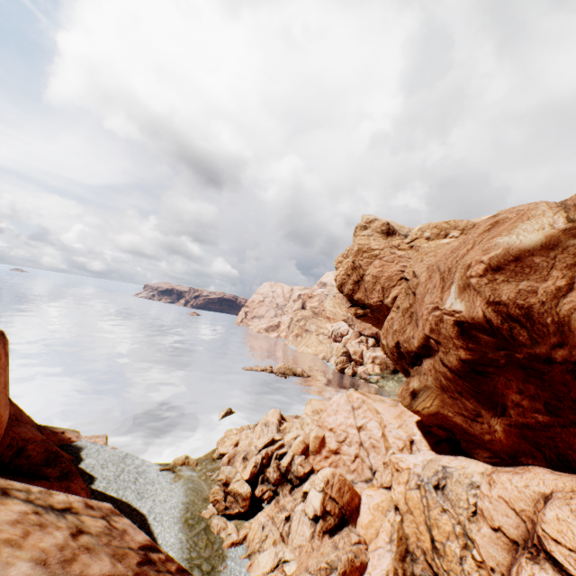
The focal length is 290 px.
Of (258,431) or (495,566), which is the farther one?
(258,431)

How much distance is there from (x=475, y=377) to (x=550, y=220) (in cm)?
871

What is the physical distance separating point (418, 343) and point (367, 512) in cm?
1339

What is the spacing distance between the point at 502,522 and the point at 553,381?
26.2 feet

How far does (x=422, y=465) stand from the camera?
19938mm

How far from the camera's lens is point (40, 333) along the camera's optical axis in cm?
7200

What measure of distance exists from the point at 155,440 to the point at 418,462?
28.7 metres

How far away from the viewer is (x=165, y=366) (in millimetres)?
62406

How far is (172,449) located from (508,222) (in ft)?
122

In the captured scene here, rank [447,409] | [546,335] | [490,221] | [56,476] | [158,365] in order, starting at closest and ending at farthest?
1. [546,335]
2. [490,221]
3. [447,409]
4. [56,476]
5. [158,365]

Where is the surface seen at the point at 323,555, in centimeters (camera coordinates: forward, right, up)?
(1877, 232, -1745)

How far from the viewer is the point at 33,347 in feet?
197

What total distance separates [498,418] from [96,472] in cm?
3023

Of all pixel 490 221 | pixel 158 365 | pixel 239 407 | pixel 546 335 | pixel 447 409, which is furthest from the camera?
pixel 158 365

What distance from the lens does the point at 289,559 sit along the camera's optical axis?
63.5 feet

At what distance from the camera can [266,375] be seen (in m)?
68.9

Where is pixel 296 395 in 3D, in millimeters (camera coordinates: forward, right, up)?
(58281, 1730, -21764)

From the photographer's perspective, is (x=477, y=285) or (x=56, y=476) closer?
(x=477, y=285)

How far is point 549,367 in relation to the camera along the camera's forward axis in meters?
13.3

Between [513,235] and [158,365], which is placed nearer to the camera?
[513,235]

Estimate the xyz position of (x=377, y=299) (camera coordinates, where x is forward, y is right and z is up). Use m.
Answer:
(53.34, 16.59, -2.08)

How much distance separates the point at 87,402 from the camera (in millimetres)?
40188

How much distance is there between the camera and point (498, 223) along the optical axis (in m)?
16.1
